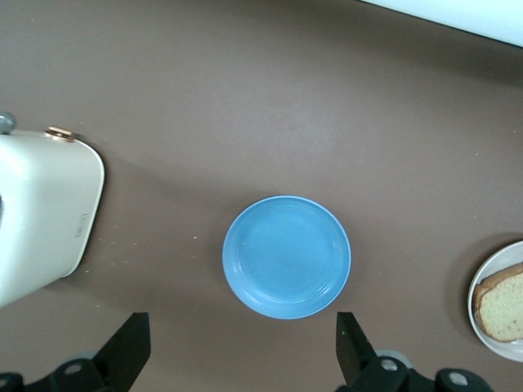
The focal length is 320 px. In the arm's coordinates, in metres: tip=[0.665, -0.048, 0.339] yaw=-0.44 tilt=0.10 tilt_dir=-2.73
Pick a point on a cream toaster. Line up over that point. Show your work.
Cream toaster: pixel (41, 212)
Spot straight below the gripper: (271, 204)
Error right in the picture ≈ -0.277 m
Error up in the picture ≈ 0.017 m (as if seen from straight overhead; perspective puts the point's pixel below the landing spot)
Picture right, in the arm's axes = (cos(yaw), sin(yaw)) = (cos(-0.44), sin(-0.44)) = (0.905, -0.426)
Picture up, in the arm's axes = (-sin(yaw), cos(yaw)) = (0.426, 0.905)
Move = error right × picture right + error up × picture up = -0.277 × (0.905, -0.426) + 0.017 × (0.426, 0.905) = (-0.243, 0.133) m
New position = tip + move = (0.665, -0.048) + (-0.243, 0.133) = (0.422, 0.085) m
Distance to move = √((-0.243)² + 0.133²) = 0.277 m
Lined up before moving (within 0.02 m)? 0.277 ≥ 0.02, so no
